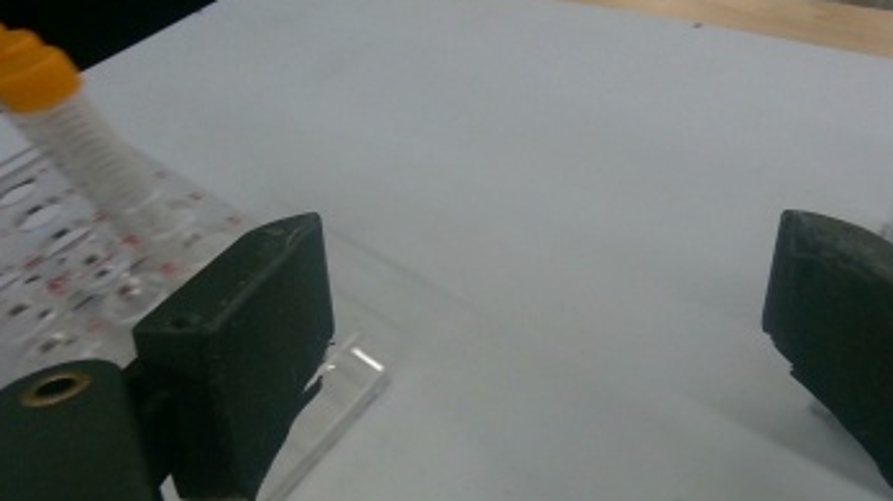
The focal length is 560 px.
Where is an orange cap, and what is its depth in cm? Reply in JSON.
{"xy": [31, 80], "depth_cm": 15.6}
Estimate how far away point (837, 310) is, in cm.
8.0
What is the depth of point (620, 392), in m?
0.198
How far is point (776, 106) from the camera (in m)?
0.295
